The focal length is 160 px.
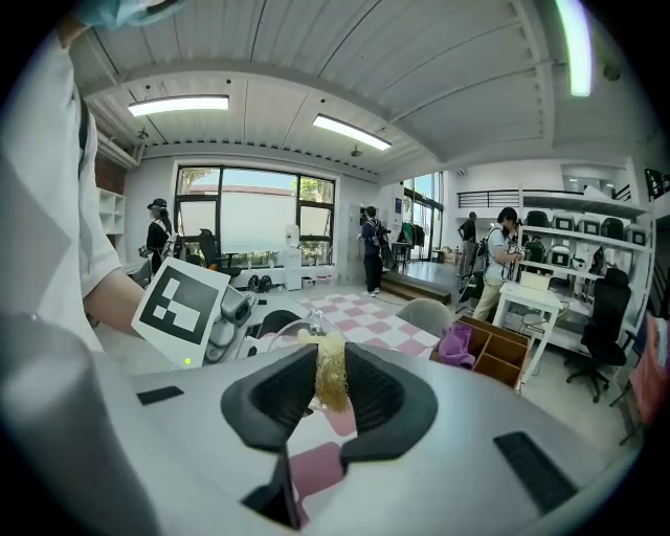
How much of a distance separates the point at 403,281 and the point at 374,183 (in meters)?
2.741

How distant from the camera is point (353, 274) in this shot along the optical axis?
368.6 centimetres

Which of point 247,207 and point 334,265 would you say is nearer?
point 247,207

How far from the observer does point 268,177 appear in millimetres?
3110

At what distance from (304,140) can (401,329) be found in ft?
10.903

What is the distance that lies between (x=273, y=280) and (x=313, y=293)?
919 mm

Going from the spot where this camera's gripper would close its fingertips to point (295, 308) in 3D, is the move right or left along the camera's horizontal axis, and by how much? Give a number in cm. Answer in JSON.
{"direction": "left", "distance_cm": 4.0}

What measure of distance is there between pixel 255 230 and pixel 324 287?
1.963 m

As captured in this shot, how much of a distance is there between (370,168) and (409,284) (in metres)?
2.969

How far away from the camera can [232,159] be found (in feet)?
8.045

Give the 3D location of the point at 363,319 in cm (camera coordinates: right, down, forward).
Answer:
(11.9, 20.7, 58.2)

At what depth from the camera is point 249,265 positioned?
3227 millimetres

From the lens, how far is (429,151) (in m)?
2.091

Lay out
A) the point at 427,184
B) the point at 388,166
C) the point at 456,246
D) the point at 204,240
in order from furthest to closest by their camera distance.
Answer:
the point at 456,246, the point at 427,184, the point at 388,166, the point at 204,240

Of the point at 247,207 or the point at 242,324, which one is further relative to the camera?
the point at 247,207

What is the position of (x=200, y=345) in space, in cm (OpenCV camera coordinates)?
(-10.6, 6.4, 9.6)

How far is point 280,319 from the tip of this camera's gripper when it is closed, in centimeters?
10.3

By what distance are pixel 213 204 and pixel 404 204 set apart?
5.277 metres

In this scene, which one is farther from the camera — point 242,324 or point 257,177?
point 257,177

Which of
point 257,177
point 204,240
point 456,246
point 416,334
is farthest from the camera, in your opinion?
point 456,246

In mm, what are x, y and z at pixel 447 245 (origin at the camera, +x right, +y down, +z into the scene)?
(4777, -848, 5717)

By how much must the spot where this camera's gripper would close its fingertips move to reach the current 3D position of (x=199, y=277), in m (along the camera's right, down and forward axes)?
(-0.112, -0.042, 0.010)

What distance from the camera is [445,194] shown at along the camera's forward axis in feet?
17.670

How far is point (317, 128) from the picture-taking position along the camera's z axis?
2.101 meters

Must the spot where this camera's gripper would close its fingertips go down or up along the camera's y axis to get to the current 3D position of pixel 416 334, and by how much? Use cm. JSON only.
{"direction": "down", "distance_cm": 17.8}

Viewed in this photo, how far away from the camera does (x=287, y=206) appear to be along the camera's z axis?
135.30 inches

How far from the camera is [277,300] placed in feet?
0.613
